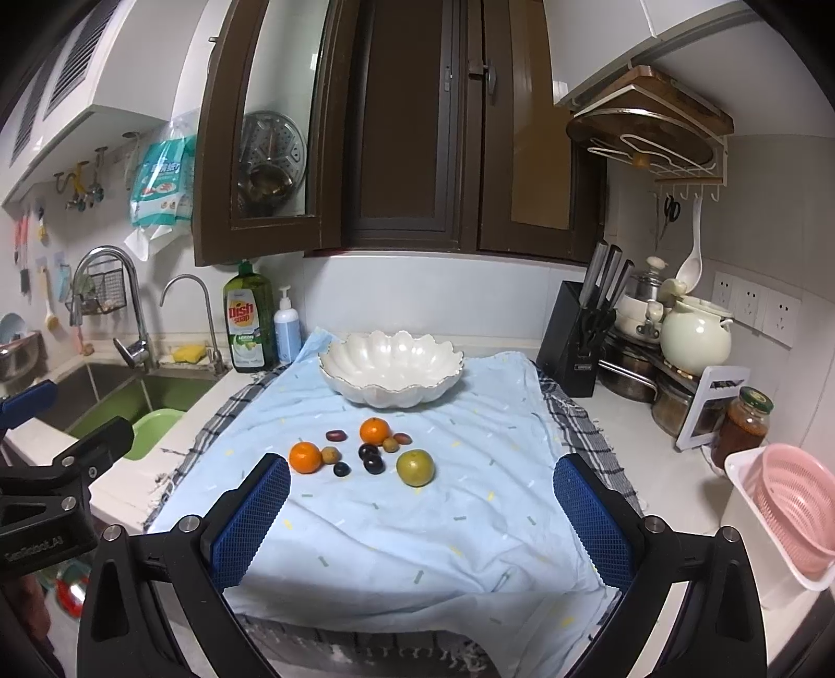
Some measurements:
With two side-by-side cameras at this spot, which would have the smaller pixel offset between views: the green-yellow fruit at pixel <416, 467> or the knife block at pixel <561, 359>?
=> The knife block
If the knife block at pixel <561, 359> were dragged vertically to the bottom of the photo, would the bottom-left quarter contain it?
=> No
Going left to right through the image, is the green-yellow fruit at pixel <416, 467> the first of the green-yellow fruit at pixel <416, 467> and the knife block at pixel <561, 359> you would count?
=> Yes
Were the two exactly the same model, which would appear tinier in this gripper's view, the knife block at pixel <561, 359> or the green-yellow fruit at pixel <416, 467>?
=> The knife block
